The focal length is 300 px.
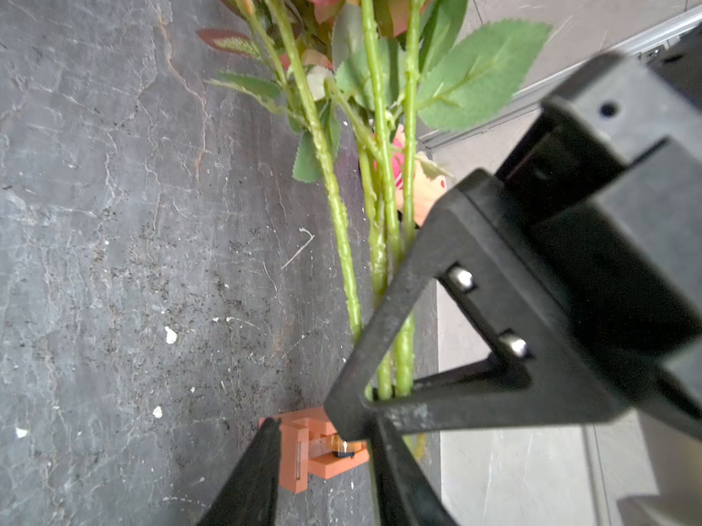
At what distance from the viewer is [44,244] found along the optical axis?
0.17 metres

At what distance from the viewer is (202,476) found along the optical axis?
0.743 feet

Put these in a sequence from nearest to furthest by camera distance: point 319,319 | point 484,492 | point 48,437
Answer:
point 48,437, point 319,319, point 484,492

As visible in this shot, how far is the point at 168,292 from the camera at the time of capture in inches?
8.92

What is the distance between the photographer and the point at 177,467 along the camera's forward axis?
21.4 cm

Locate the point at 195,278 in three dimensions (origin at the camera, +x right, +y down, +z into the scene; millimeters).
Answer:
(-134, 12, 245)

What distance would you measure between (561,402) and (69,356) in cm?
25.3

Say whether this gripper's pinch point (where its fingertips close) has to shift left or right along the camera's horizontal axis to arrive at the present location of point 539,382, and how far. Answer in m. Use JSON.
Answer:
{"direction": "right", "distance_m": 0.054}

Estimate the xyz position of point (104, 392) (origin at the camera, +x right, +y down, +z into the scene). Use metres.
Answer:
(-0.166, 0.081, 0.186)

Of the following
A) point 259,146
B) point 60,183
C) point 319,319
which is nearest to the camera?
point 60,183

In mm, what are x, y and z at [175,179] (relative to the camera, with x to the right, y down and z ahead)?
(-151, -66, 243)

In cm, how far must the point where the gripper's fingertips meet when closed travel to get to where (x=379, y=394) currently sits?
1.9

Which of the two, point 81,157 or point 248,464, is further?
point 81,157

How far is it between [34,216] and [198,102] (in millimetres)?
160

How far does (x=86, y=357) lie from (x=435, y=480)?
556 millimetres

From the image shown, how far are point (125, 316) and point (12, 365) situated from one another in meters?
0.06

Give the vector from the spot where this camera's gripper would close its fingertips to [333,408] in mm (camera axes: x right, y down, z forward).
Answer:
(-1, -3, 8)

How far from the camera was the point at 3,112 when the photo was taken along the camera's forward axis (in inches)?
6.60

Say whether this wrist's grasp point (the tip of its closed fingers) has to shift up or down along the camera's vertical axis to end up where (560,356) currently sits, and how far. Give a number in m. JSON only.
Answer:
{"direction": "up", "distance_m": 0.029}

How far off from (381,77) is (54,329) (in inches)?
9.05

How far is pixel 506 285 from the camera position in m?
0.08

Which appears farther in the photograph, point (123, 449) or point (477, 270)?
point (123, 449)

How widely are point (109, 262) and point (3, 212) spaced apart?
58 mm

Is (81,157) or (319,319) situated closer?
(81,157)

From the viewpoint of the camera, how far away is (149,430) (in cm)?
20.3

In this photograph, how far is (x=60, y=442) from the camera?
167 millimetres

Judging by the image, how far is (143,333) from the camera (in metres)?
0.21
